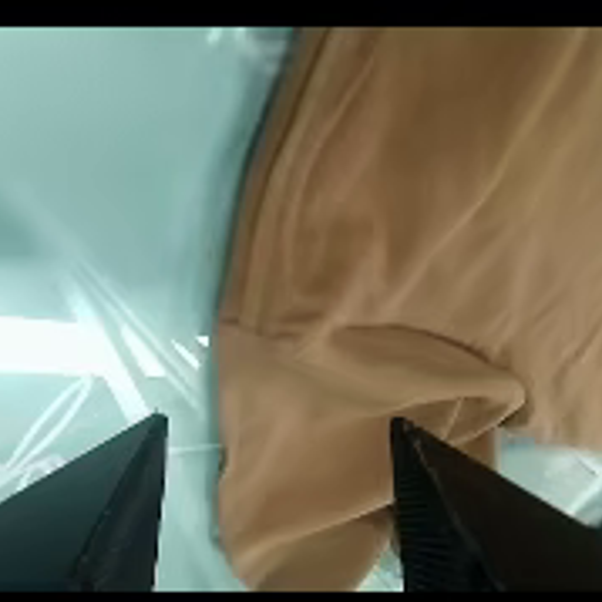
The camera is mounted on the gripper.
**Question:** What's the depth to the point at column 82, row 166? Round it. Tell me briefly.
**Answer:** Along the camera's viewing axis, the point at column 82, row 166 is 16 centimetres out.

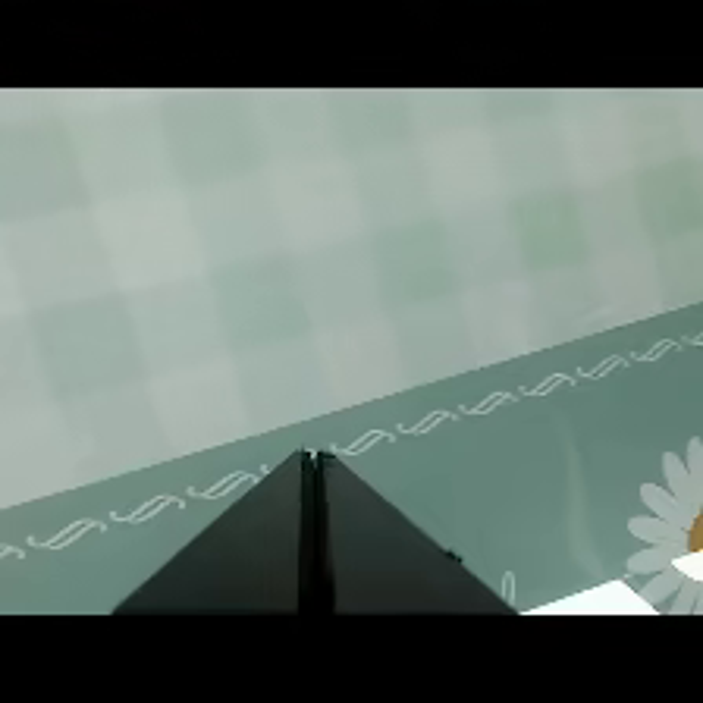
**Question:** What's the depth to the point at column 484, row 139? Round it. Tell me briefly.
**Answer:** Along the camera's viewing axis, the point at column 484, row 139 is 37 centimetres out.

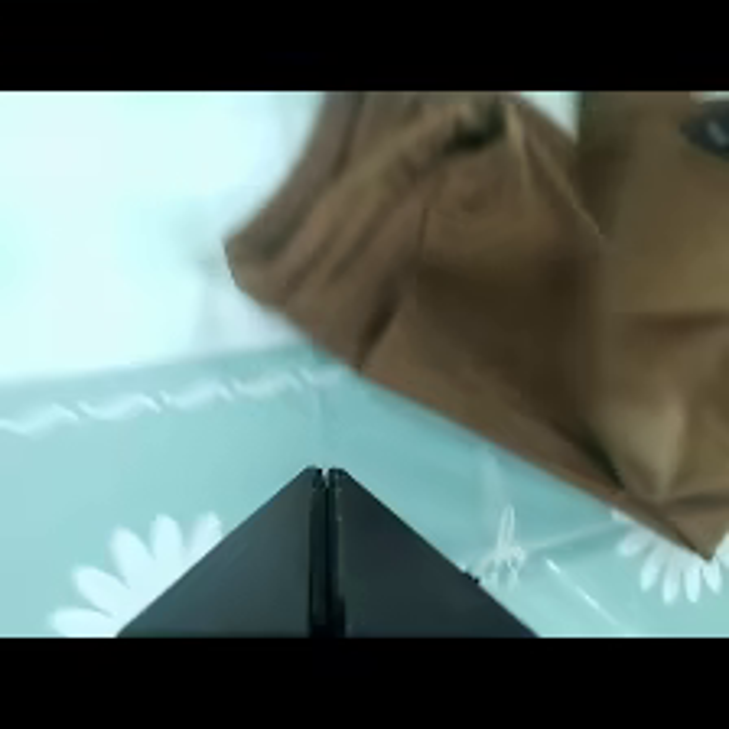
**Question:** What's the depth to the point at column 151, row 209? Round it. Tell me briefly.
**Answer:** Along the camera's viewing axis, the point at column 151, row 209 is 35 centimetres out.

